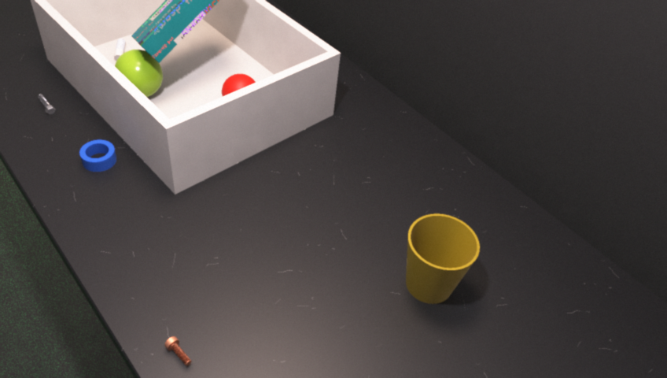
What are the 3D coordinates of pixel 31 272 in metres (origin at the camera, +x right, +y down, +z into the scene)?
(-0.849, 0.235, 1.702)

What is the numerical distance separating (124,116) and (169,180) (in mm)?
118

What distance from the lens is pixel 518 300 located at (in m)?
0.78

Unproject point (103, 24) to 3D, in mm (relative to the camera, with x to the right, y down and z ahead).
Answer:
(-401, -286, 1058)

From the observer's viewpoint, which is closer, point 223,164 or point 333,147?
point 223,164

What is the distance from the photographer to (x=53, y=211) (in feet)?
2.65

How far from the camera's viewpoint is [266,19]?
1.00 metres

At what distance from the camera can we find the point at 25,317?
5.263 ft

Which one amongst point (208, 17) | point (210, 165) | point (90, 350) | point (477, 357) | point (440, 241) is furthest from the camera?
point (90, 350)

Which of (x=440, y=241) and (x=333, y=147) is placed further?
(x=333, y=147)

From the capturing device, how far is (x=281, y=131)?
0.93 metres

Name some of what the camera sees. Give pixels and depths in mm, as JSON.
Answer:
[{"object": "bolt", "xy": [177, 350], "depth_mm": 674}, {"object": "cup", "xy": [441, 250], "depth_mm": 779}]

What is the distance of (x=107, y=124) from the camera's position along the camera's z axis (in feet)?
3.07

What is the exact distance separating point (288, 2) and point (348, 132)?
586 mm

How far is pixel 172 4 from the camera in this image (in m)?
0.92

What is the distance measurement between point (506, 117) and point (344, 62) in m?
0.31

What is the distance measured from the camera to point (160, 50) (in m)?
0.90

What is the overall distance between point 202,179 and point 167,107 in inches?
6.87
